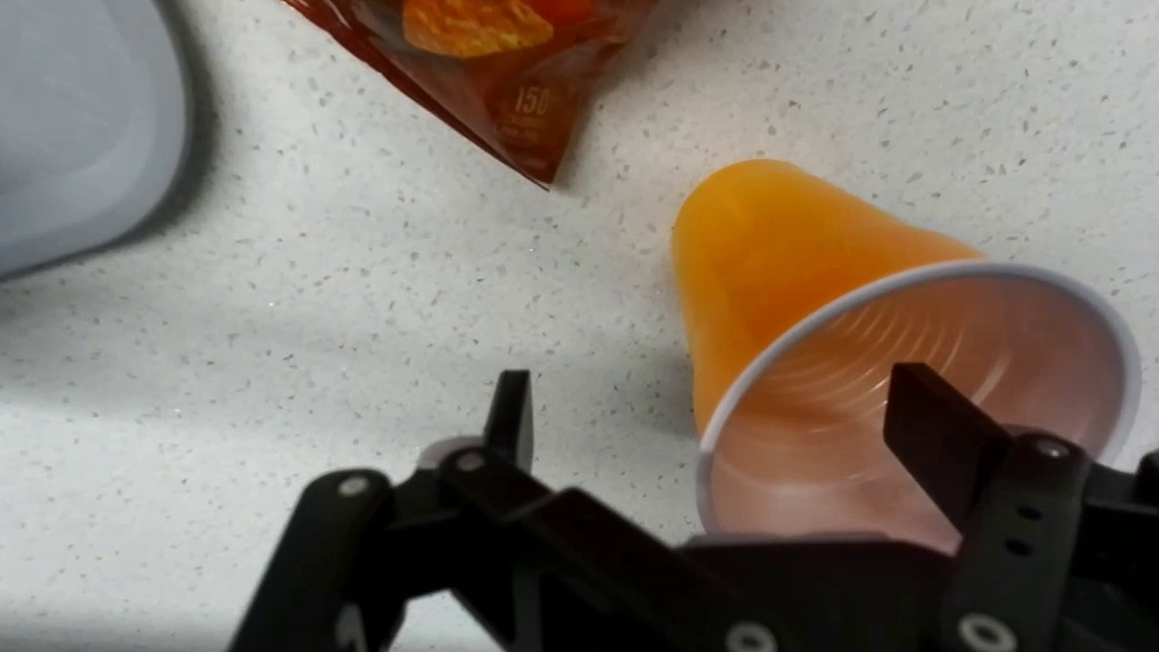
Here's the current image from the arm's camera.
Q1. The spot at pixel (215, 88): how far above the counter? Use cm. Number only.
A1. 0.0

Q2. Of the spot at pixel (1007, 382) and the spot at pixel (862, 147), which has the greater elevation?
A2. spot at pixel (1007, 382)

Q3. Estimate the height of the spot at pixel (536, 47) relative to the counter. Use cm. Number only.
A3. 4.5

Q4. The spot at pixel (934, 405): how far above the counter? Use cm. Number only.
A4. 11.4

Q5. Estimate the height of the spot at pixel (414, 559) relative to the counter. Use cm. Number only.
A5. 14.3

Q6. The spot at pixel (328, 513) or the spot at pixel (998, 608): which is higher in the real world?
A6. spot at pixel (998, 608)

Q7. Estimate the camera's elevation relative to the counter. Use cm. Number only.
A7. 21.7

